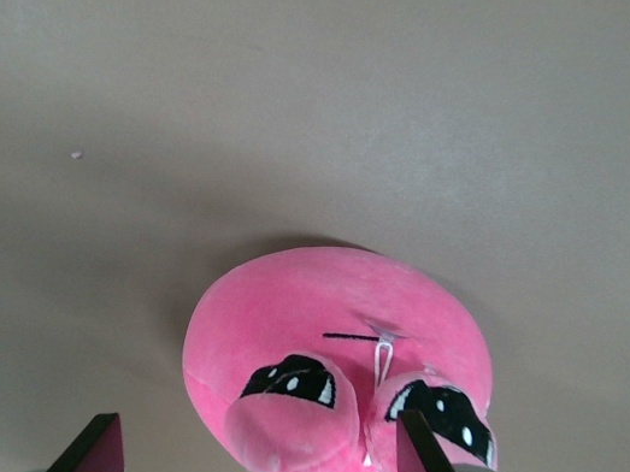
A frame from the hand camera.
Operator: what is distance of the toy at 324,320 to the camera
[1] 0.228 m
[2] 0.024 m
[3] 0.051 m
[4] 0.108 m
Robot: [1] 0.228 m
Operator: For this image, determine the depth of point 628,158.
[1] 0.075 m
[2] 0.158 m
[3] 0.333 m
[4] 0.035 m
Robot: [3] 0.333 m
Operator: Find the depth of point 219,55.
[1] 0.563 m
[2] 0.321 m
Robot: [2] 0.321 m
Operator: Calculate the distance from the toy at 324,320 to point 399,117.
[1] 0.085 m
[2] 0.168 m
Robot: [2] 0.168 m
